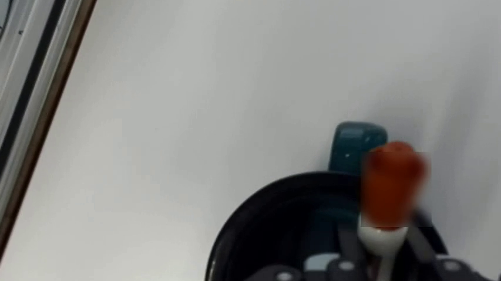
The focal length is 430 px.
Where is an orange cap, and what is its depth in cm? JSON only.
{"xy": [397, 168], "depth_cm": 14.3}
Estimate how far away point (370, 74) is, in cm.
27.9
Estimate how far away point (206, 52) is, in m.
0.29
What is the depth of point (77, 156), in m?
0.29
